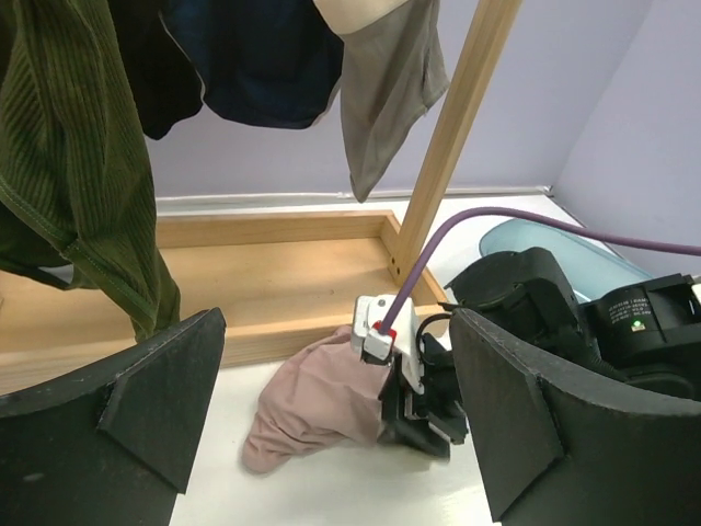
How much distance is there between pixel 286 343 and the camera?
0.499 metres

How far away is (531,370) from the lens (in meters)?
0.088

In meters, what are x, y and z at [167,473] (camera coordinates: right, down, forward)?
(-0.046, 0.051, 0.105)

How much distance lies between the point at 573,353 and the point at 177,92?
20.53 inches

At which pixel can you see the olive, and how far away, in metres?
(77,164), 0.140 metres

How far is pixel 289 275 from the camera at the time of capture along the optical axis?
0.625 meters

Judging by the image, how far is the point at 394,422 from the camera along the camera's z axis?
0.380m

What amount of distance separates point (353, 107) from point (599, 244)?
671 millimetres

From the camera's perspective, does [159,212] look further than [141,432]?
Yes

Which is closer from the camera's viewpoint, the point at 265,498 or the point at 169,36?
the point at 265,498

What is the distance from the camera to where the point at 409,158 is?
0.851 metres

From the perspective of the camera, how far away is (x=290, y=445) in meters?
0.419

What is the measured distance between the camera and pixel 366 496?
1.347 feet

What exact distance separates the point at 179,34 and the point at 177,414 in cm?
47.0

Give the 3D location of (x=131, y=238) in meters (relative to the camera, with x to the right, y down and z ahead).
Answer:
(-0.089, -0.012, 0.171)

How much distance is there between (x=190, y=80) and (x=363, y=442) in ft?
1.544

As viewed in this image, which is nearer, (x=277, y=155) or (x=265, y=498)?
(x=265, y=498)

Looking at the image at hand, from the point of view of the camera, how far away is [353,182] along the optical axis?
1.665 feet
